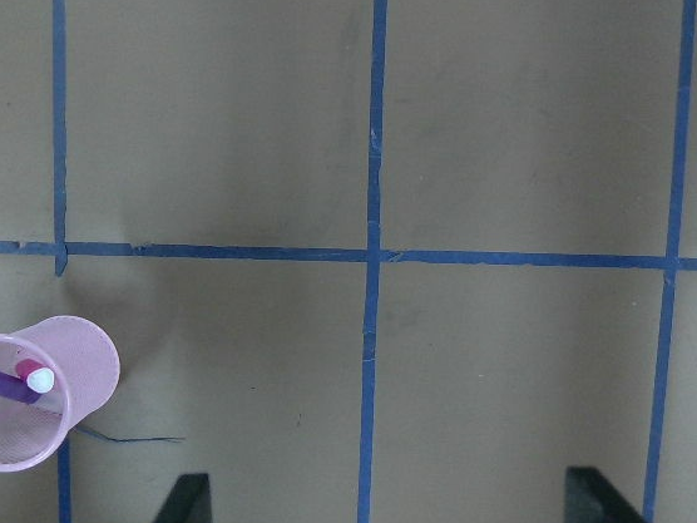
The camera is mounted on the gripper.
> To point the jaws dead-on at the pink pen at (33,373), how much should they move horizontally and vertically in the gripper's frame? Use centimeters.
Left by 22.1 cm, then down by 3.5 cm.
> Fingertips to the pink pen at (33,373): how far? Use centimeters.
32.1 cm.
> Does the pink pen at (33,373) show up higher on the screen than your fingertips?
Yes.
